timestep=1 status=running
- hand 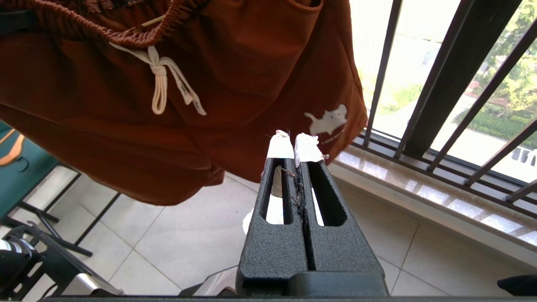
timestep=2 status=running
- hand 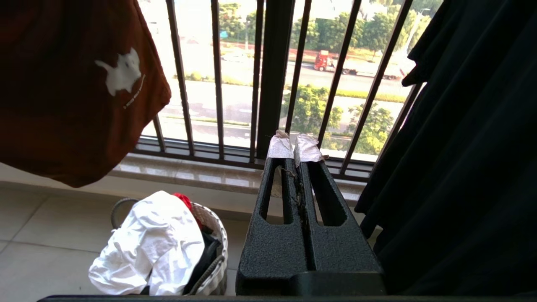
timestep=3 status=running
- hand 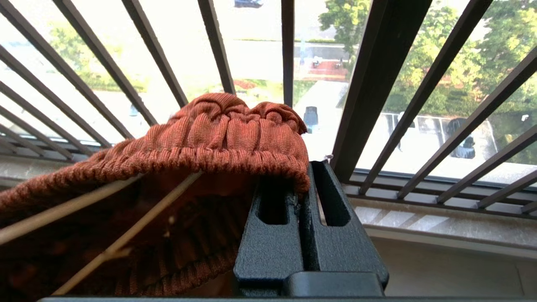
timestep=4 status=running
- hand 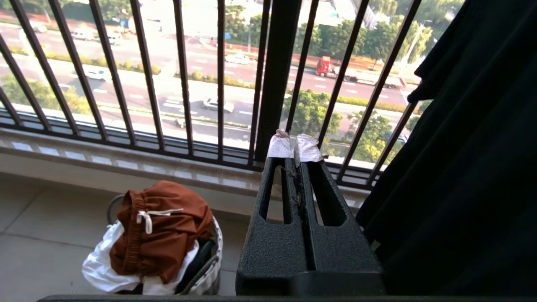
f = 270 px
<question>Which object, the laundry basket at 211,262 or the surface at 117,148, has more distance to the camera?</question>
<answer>surface at 117,148</answer>
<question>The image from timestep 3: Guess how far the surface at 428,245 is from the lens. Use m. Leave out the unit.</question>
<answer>1.17</answer>
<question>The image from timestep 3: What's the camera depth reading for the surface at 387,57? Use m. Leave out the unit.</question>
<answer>0.47</answer>
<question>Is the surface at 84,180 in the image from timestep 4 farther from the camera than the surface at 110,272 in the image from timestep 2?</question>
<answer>yep</answer>
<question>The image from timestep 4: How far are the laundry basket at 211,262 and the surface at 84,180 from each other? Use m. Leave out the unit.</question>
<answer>0.88</answer>
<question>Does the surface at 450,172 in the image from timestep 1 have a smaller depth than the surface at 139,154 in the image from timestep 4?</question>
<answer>yep</answer>
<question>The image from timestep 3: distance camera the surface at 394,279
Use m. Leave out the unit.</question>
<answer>1.12</answer>
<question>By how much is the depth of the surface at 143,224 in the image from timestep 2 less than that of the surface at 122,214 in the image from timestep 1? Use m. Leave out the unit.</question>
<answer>1.01</answer>
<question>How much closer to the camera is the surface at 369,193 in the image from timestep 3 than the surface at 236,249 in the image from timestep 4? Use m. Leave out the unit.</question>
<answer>0.30</answer>
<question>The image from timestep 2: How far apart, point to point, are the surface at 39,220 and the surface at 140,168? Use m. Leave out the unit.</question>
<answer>0.61</answer>
